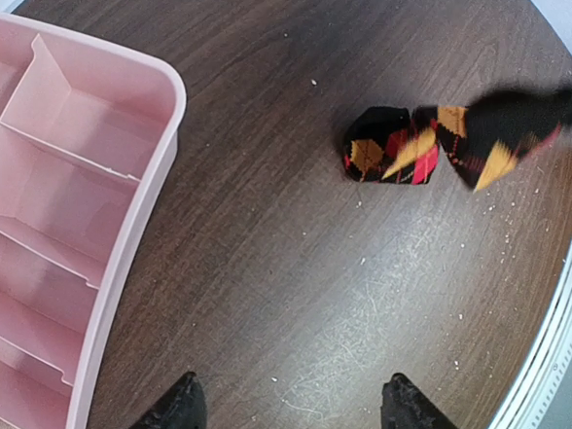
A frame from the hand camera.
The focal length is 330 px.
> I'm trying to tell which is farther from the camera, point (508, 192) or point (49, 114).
Point (508, 192)
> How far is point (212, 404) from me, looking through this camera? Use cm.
22.6 centimeters
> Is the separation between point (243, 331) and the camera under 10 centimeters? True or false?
False
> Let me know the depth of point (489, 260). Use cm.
30.5 centimeters
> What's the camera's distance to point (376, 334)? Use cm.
26.4 centimeters
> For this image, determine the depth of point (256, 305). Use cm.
24.2 centimeters
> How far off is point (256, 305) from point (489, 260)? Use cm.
25.2 centimeters
